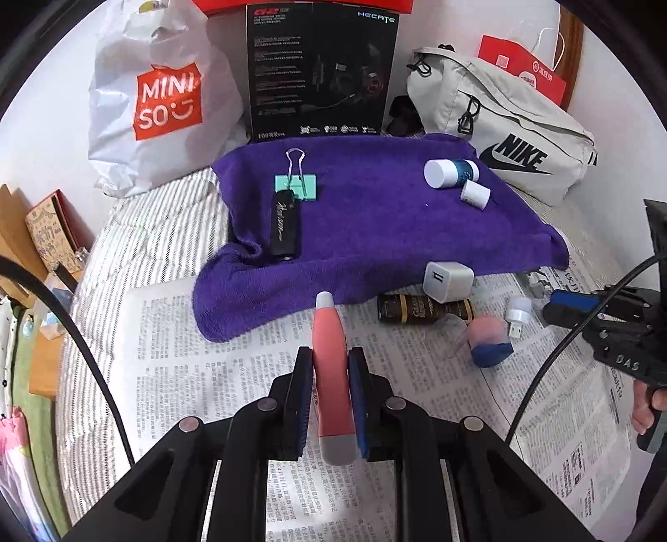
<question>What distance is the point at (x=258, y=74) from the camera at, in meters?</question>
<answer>0.25</answer>
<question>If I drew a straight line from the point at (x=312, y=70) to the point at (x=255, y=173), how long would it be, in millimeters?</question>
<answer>183</answer>
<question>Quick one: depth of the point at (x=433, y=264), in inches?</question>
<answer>7</answer>
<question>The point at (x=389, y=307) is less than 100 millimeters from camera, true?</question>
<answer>no</answer>
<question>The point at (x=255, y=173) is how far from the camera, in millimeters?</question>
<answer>261</answer>
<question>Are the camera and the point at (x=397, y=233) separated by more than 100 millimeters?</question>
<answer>yes</answer>
